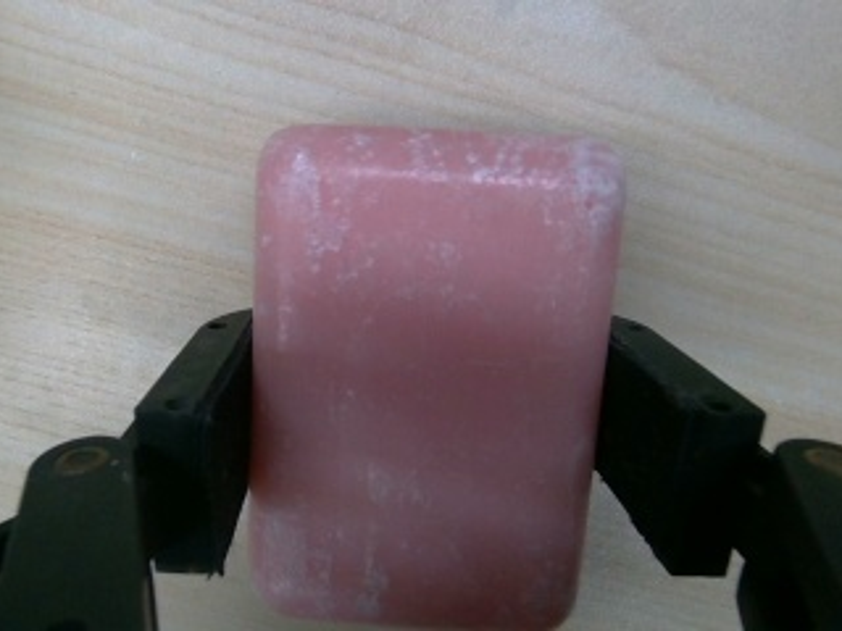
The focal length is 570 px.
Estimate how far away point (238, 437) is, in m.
0.079
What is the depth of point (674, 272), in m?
0.107
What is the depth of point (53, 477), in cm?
6.3
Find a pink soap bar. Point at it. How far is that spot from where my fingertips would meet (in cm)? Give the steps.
Where the fingertips would meet: at (412, 348), depth ≈ 11.2 cm
Pink soap bar: at (440, 232), depth ≈ 7.1 cm
Ahead = object depth − fingertip depth = 7.1 − 11.2 = -4.1 cm
Right of the fingertips ≈ 0.0 cm
Down from the fingertips ≈ -1.7 cm
Total distance = √(ahead² + right² + down²) = √((-4.1)² + 0.0² + (-1.7)²) = 4.4 cm
